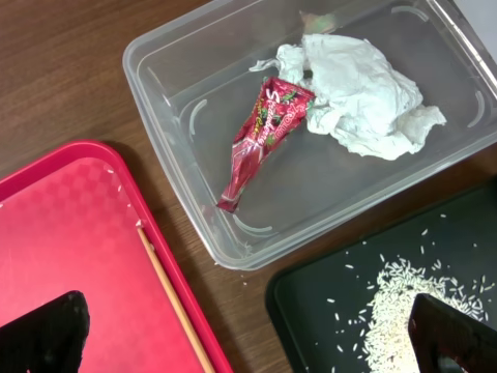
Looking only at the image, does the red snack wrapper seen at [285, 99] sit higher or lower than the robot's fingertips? higher
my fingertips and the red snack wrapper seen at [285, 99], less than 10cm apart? no
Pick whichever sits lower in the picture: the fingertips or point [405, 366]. point [405, 366]
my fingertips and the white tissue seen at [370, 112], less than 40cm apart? yes
